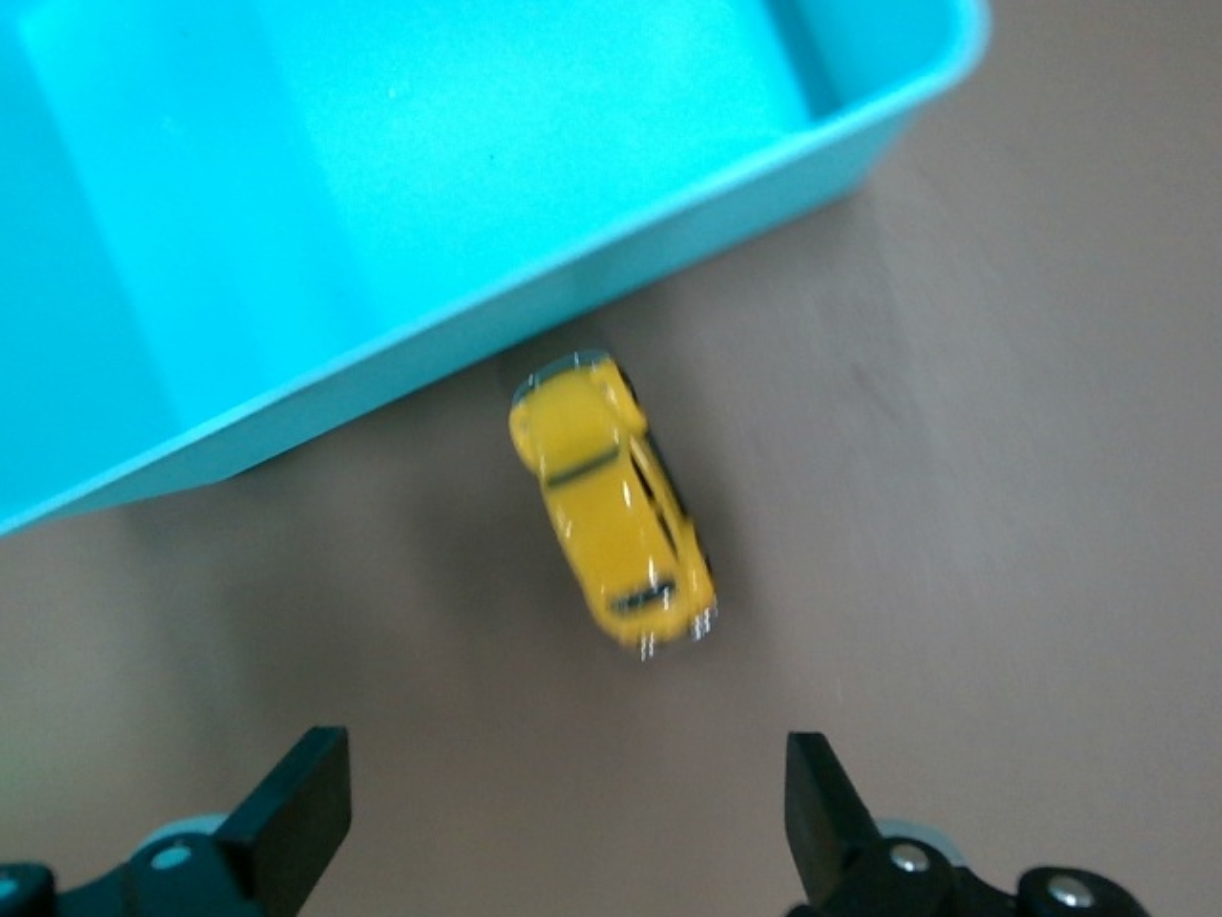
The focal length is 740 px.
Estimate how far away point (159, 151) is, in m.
0.312
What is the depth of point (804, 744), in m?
0.141
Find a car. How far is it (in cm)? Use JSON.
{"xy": [611, 505], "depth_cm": 25.8}
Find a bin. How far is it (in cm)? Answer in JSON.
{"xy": [384, 191], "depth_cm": 29.7}
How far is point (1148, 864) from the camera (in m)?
0.266
